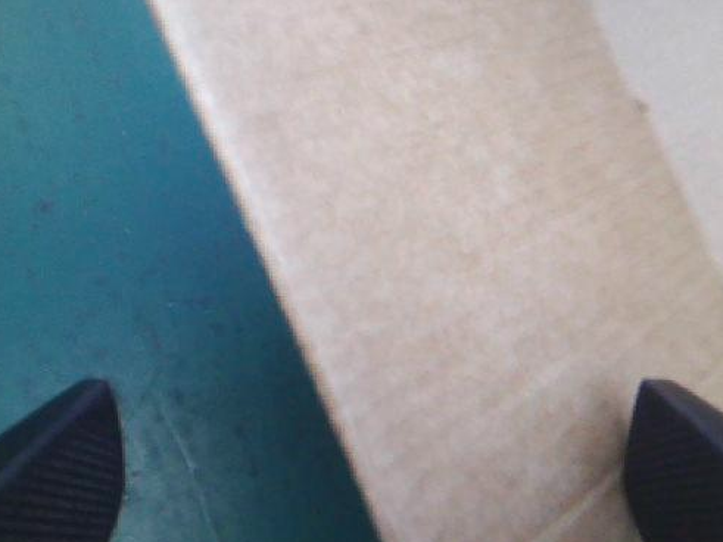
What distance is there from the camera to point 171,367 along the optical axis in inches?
8.42

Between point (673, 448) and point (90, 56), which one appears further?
point (90, 56)

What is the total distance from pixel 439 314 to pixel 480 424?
0.017 m

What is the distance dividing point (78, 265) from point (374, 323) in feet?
0.463

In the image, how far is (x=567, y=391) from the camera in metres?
0.124

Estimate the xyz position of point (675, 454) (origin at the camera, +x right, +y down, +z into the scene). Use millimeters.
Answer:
(44, 26, 104)

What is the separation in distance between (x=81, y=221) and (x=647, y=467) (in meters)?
0.166

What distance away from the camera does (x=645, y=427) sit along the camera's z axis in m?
0.113

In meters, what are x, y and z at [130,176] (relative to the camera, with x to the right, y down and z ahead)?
(-0.066, -0.027, 0.210)

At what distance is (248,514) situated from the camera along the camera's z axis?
217mm

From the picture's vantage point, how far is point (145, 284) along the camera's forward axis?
8.38 inches

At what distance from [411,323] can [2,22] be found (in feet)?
0.557

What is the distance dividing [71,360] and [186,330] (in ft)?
0.115

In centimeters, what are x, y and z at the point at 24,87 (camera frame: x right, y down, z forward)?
(-9.6, -5.3, 21.1)

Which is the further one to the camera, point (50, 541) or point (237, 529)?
point (237, 529)

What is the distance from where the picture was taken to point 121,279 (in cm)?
21.3

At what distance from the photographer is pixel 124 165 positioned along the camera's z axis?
0.689 ft

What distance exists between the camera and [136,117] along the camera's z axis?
0.682 ft

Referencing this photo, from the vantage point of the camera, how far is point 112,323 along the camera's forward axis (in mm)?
215
